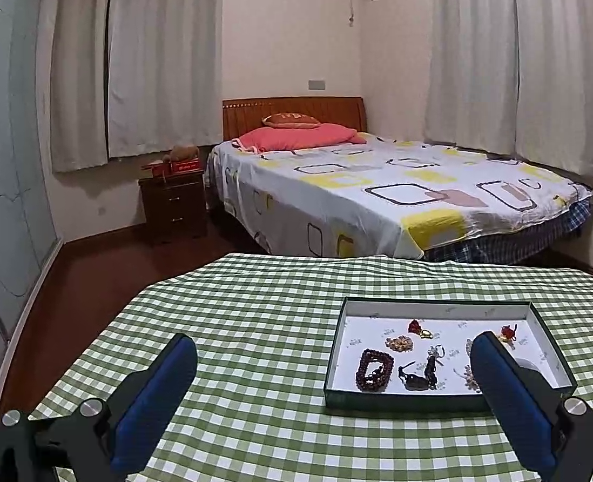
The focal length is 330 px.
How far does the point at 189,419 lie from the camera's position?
0.347 metres

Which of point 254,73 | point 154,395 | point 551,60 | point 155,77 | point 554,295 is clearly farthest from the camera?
point 254,73

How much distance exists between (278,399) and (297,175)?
1.028 meters

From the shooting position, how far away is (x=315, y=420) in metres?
0.343

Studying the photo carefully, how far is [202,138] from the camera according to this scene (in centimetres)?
234.2

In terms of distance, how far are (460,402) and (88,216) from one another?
8.612 ft

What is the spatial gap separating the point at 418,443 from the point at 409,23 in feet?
9.289

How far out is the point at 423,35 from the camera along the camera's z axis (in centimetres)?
208.4

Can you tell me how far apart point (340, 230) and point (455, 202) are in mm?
353

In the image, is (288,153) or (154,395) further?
(288,153)

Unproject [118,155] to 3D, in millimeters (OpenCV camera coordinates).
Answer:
(-1274, -591, 2059)

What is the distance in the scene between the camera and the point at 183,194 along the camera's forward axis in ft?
7.050

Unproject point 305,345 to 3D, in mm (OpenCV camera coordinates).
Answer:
(11, 154, 475)

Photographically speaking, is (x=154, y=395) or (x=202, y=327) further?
(x=202, y=327)

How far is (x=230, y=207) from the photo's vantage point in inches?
80.69

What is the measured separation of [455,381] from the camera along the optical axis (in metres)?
0.368

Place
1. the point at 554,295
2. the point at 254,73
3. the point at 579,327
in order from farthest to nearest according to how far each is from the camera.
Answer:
the point at 254,73, the point at 554,295, the point at 579,327

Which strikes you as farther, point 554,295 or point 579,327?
point 554,295

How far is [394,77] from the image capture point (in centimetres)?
249.6

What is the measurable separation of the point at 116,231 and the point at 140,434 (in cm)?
264.2

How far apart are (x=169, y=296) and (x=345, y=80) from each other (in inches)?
110.81

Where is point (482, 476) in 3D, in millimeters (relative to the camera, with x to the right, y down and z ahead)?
(179, 241, 233)

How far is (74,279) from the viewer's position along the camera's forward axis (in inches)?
68.71
